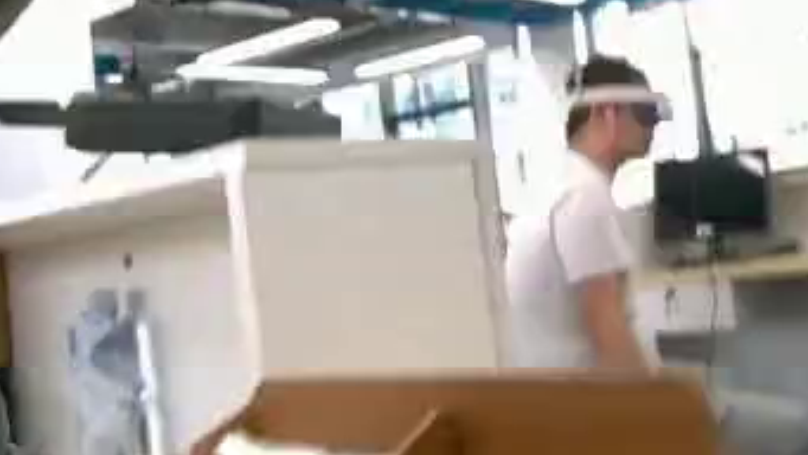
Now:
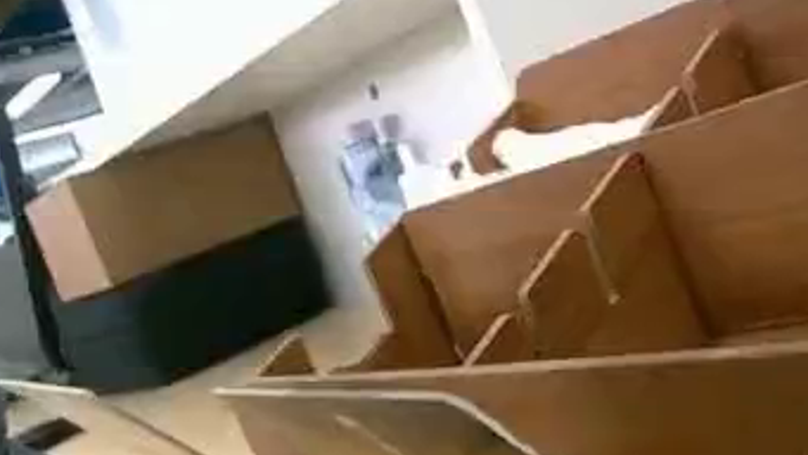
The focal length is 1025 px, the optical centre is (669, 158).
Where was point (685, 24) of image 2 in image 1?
[409, 398]
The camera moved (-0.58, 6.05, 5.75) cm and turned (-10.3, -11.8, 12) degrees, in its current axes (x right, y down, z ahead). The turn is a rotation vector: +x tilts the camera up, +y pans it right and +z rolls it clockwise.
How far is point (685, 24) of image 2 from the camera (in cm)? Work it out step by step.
In image 1: (409, 398)
Lens distortion: small
Without the rotation = (409, 398) rotated by (10.3, 11.8, -12) degrees = (662, 231)
Parallax in y = 231 - 24 = 207 px
Pixels from centre = 231 - 158 = 73 px
Depth = (focal length * move down - pixels from centre * move ahead) / parallax = (1025 * 6.05 - 73 * 5.75) / 207 = (6201.25 - 419.75) / 207 = 5781.5 / 207 = 27.9 cm
